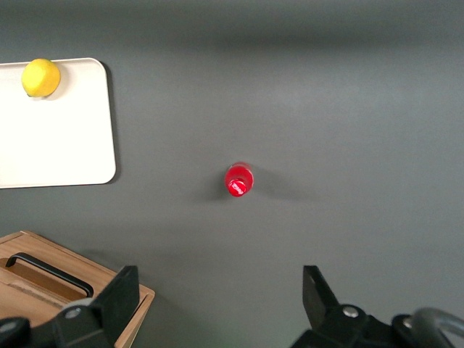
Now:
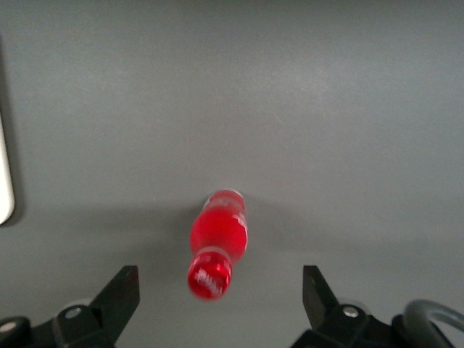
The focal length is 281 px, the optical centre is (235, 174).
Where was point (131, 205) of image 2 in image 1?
[184, 170]
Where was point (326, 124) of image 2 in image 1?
[298, 124]
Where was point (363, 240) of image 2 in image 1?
[320, 193]
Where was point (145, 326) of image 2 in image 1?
[190, 244]
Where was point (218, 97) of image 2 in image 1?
[236, 108]
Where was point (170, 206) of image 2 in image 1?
[207, 171]
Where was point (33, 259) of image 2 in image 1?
[125, 202]
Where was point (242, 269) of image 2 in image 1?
[248, 209]
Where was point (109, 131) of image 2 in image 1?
[172, 127]
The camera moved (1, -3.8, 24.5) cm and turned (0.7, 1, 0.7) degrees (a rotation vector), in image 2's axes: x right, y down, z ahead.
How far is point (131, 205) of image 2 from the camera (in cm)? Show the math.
Match in image 1: (184, 170)
Lens distortion: small
With the camera's turn undone = (184, 170) rotated by (-0.7, -1, -0.7) degrees = (179, 174)
Shift in x = 179 - 131 = 48 px
Pixels from centre = 179 - 235 = -56 px
Depth = (focal length * move right - pixels from centre * move ahead) / shift = (281 * 1 - (-56) * 24.5) / 48 = (281 - (-1372)) / 48 = 1653 / 48 = 34.4 cm
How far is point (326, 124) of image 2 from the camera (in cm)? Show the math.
Match in image 1: (298, 124)
Lens distortion: small
With the camera's turn undone = (298, 124) rotated by (-0.7, -1, -0.7) degrees = (292, 127)
Shift in x = 292 - 326 = -34 px
Pixels from centre = 292 - 235 = 57 px
Depth = (focal length * move right - pixels from centre * move ahead) / shift = (281 * 1 - 57 * 24.5) / (-34) = (281 - 1396.5) / (-34) = -1115.5 / (-34) = 32.8 cm
